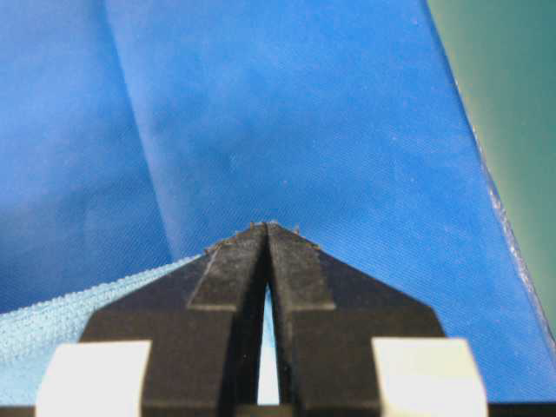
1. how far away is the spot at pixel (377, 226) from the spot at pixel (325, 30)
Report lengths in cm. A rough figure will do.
They're about 11 centimeters apart.
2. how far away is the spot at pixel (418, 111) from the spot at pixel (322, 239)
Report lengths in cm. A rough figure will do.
They're about 10 centimeters apart.
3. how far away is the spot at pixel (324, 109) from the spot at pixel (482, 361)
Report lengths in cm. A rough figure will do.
They're about 15 centimeters apart.
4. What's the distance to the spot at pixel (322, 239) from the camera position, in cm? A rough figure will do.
It's roughly 28 centimeters from the lens.
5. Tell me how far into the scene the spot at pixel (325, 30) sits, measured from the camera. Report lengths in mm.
313 millimeters or so.
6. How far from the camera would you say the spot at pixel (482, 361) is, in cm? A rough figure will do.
It's about 29 centimeters away.
